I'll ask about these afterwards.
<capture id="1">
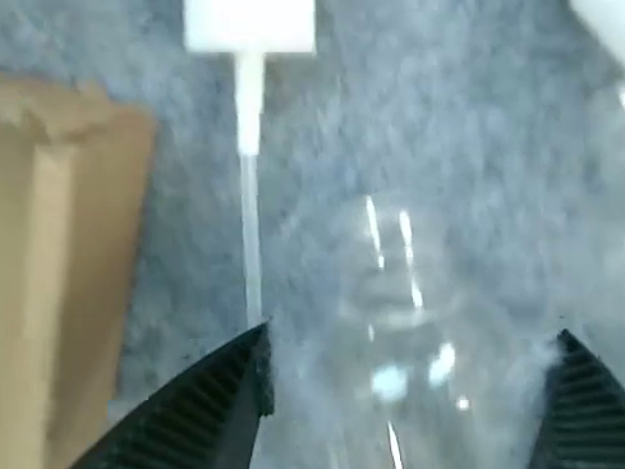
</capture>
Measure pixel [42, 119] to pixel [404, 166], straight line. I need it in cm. Approx. 6.9 cm.
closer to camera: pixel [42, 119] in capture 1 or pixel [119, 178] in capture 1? Pixel [42, 119] in capture 1.
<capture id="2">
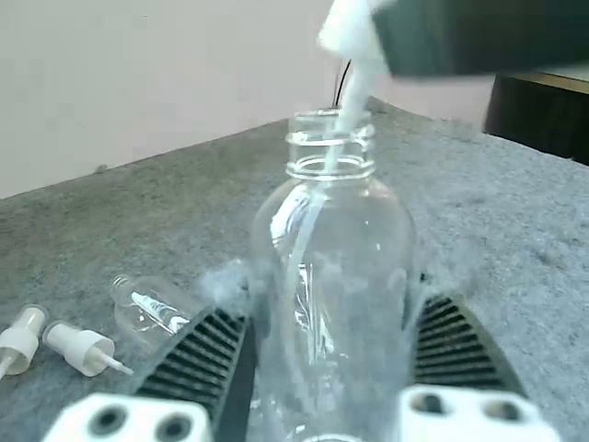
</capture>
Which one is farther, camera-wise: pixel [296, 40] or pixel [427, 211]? Pixel [296, 40].
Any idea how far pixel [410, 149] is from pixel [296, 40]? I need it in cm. Approx. 21.9 cm.
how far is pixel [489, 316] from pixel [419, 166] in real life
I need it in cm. Approx. 25.6 cm.
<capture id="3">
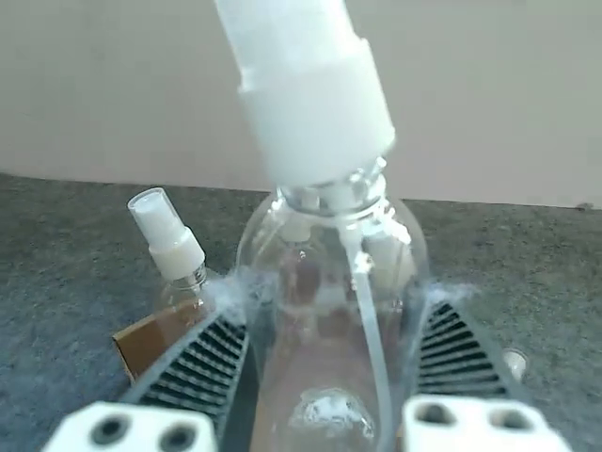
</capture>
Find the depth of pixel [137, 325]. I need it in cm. Approx. 26.9 cm.
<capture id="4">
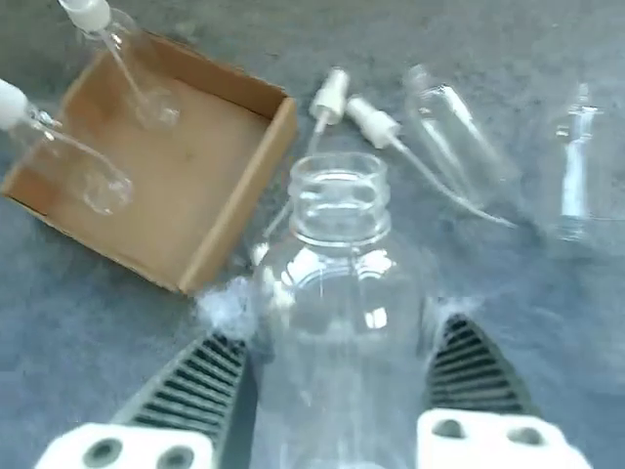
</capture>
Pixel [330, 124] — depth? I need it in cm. Approx. 33.0 cm.
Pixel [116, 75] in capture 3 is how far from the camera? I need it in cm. Approx. 39.3 cm.
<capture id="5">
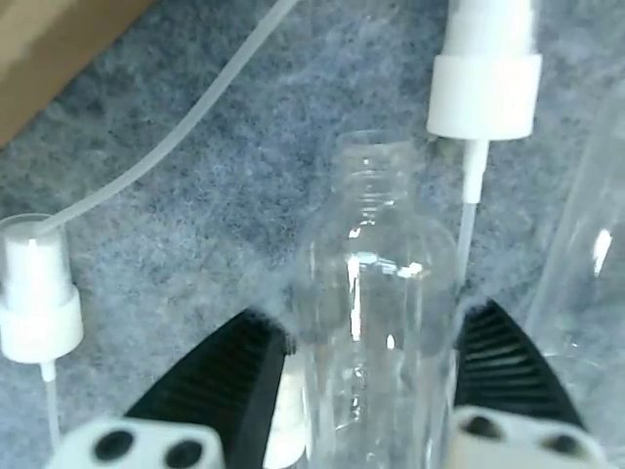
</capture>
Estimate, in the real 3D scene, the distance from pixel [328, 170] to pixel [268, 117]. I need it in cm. Approx. 2.2 cm.
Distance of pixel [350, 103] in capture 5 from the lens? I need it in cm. Approx. 11.6 cm.
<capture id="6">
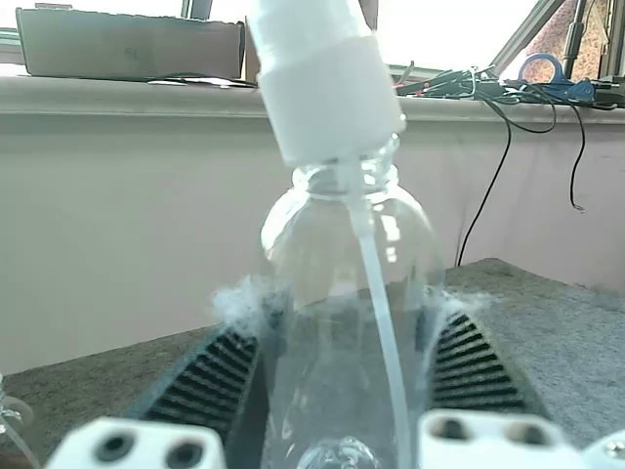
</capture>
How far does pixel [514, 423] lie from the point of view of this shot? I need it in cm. Approx. 7.4 cm.
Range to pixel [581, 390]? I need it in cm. Approx. 38.9 cm.
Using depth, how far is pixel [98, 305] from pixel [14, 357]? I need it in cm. Approx. 8.5 cm.
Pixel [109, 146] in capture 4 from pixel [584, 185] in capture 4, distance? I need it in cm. Approx. 34.5 cm.
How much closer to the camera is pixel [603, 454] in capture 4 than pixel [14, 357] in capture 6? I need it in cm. 15.2 cm.
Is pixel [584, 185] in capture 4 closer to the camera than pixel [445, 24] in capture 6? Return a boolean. True
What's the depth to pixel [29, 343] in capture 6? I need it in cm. Approx. 41.6 cm.
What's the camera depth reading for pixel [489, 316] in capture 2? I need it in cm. Approx. 30.0 cm.
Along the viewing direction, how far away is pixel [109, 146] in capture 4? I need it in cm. Approx. 34.1 cm.
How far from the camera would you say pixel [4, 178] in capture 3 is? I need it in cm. Approx. 50.5 cm.
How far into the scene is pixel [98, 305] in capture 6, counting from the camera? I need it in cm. Approx. 43.6 cm.
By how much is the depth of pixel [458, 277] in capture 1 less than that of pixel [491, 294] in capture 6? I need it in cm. 48.0 cm.
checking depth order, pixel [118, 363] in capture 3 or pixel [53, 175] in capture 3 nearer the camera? Pixel [118, 363] in capture 3.
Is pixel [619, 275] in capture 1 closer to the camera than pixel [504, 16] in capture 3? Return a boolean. True
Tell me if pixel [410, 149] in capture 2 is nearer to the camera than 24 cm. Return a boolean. False
